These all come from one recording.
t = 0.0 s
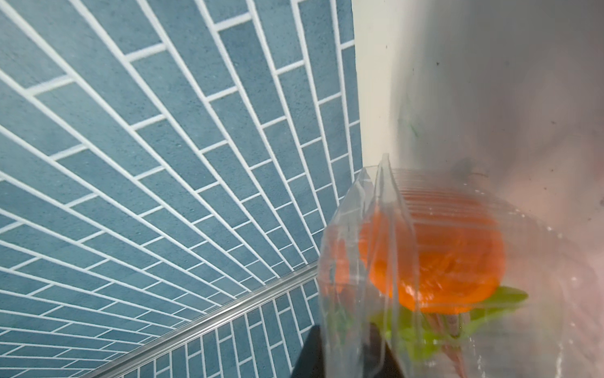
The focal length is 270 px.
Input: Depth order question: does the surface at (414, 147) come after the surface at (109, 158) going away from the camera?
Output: no
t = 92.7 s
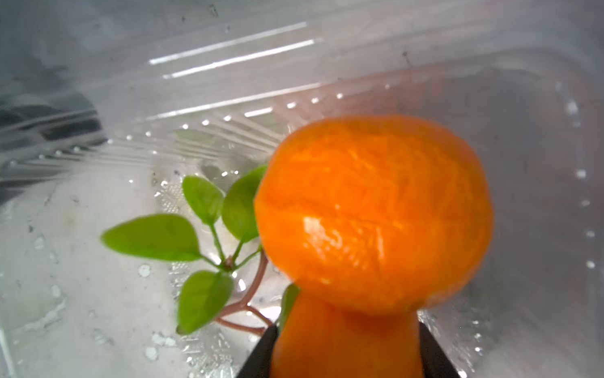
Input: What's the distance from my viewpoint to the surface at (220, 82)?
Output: about 126 mm
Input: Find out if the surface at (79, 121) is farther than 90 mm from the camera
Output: yes
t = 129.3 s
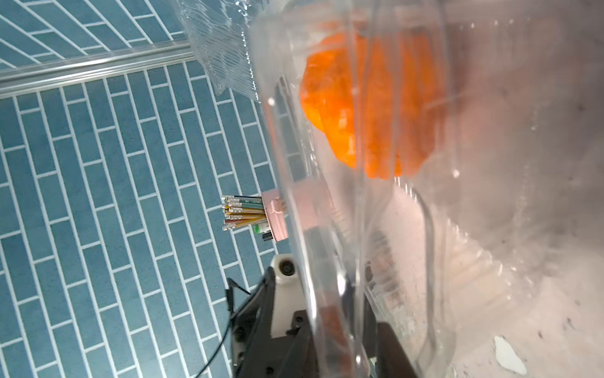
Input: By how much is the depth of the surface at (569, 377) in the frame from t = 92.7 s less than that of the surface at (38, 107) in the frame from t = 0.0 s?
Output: 176 mm
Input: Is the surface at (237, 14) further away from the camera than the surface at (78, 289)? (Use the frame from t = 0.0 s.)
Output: no
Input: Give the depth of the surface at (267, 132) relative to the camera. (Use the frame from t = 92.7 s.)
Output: about 123 mm
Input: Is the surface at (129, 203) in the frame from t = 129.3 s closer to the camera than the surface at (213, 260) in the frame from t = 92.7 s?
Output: no
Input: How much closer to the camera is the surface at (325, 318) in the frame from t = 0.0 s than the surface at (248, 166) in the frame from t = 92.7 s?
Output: 36 mm
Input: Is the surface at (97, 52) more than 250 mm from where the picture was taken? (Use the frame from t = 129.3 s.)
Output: yes
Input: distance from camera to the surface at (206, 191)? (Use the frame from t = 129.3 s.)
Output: about 650 mm
